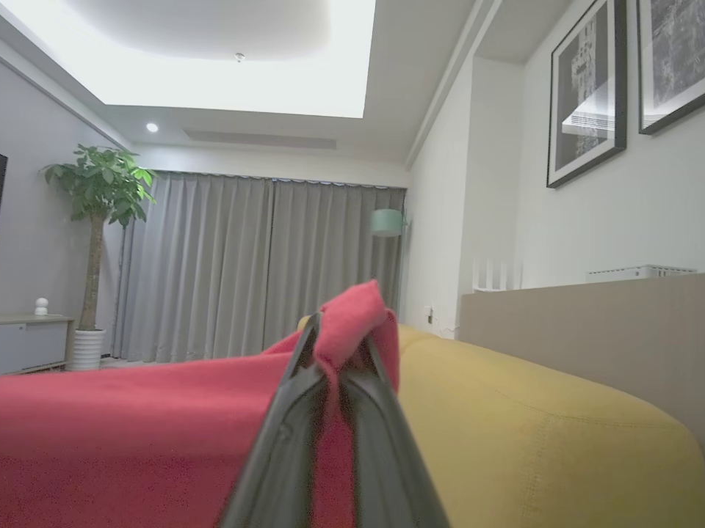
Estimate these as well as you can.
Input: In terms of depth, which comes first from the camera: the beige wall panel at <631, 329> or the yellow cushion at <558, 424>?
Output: Going with the yellow cushion.
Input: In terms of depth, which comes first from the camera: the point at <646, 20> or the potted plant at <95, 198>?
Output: Going with the point at <646, 20>.
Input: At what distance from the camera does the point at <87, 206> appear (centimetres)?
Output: 288.2 cm or so.
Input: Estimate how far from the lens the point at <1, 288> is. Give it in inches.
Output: The camera is 90.7 in from the point at <1, 288>.
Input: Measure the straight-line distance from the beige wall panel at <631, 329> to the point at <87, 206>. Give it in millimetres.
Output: Close to 3542 mm.
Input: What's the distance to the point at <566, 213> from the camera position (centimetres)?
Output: Its depth is about 146.6 cm.
